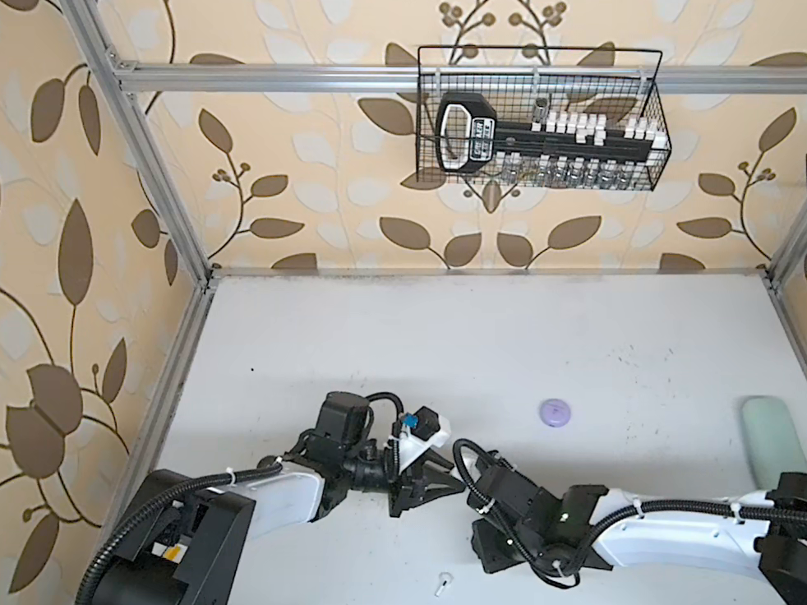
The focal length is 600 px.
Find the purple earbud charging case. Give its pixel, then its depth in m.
(554, 413), 1.003 m
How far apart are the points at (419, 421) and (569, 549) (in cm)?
23.6
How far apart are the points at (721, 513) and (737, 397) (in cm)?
58.2
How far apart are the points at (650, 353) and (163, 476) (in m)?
0.85
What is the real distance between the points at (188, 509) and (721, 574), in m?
0.46
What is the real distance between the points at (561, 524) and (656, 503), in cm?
11.3
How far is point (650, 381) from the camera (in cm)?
106.1
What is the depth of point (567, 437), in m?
0.99
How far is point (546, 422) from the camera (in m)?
1.00
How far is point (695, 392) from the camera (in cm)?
105.7
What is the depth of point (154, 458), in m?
1.00
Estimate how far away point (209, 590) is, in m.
0.46
